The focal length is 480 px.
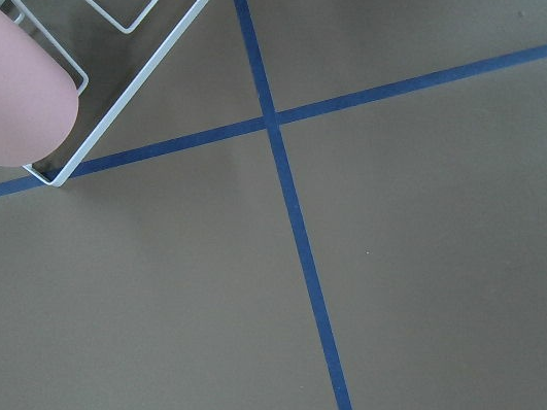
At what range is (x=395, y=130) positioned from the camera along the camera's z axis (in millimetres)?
370

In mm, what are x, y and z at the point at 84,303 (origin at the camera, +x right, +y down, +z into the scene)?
(-144, 75, 359)

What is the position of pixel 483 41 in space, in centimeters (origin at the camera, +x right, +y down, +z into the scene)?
(16.1, -12.5, 37.5)

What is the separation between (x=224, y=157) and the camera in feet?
1.205

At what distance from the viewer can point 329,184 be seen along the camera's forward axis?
367 mm

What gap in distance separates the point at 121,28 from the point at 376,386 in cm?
33.6

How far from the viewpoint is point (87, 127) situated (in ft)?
1.206

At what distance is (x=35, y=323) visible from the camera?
35.8cm

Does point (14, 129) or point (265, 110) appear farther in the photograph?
point (265, 110)

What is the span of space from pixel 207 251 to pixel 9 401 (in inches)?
7.44

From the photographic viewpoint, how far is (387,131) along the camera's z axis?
370 mm

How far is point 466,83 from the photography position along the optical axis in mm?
372

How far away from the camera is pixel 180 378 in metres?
0.356

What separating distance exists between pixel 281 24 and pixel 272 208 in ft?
0.471

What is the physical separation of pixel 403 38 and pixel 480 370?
0.258 metres

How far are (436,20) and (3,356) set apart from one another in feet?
1.381

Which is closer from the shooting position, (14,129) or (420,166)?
(14,129)

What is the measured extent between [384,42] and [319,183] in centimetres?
12.0

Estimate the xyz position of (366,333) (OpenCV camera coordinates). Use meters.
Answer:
(0.069, 0.096, 0.359)

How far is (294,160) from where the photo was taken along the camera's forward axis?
368mm

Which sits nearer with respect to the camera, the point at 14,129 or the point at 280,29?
the point at 14,129
